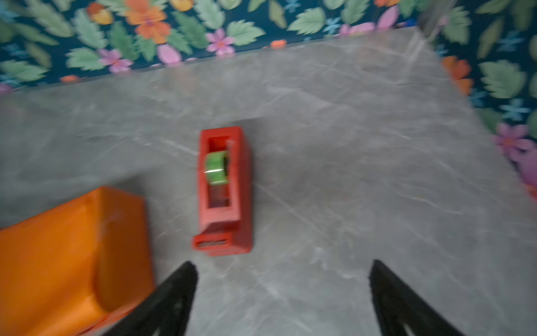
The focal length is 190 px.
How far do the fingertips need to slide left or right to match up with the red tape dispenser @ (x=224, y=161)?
Roughly 6.8 centimeters left for the red tape dispenser @ (x=224, y=161).
